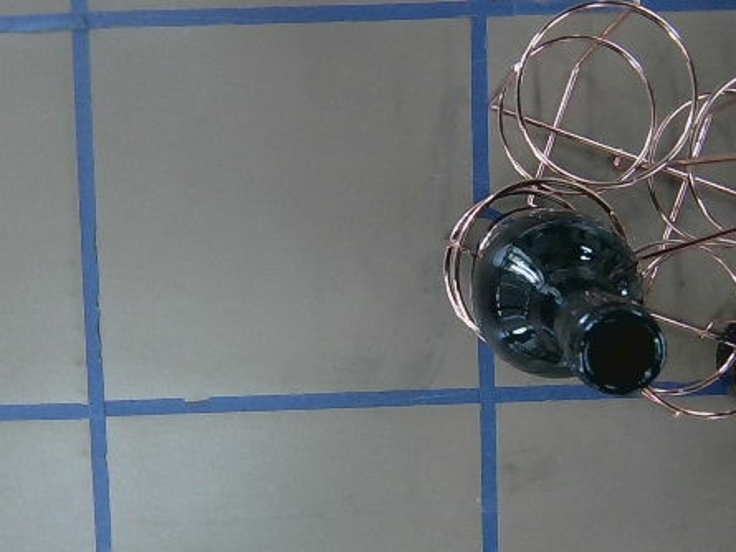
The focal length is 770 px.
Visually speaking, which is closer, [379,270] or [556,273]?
[556,273]

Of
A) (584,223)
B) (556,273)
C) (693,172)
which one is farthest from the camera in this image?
(693,172)

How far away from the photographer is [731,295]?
0.473 m

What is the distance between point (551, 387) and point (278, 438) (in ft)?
0.574

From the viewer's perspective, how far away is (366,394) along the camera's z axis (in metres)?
0.482

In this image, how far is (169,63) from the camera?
1.573ft

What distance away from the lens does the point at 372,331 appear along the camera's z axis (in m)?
0.481

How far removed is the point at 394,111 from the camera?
47.6 centimetres

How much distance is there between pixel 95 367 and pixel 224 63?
0.204 meters

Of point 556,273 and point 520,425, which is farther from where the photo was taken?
point 520,425

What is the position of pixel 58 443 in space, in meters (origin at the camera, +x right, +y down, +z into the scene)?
(-0.194, 0.106, 0.488)

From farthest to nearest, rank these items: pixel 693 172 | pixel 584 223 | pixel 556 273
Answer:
1. pixel 693 172
2. pixel 584 223
3. pixel 556 273

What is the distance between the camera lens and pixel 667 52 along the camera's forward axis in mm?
472

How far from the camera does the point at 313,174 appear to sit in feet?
1.571

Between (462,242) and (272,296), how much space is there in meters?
0.123

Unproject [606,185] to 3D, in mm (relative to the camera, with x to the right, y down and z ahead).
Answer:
(144, -54, 461)

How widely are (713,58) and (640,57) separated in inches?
1.78

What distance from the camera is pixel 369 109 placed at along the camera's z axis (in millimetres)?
477

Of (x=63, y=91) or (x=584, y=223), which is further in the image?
(x=63, y=91)

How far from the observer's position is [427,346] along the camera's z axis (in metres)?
0.480

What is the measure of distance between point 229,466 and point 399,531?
0.379ft

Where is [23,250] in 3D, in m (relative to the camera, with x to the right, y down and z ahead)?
(-0.212, -0.016, 0.485)

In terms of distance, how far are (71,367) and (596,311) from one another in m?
0.366
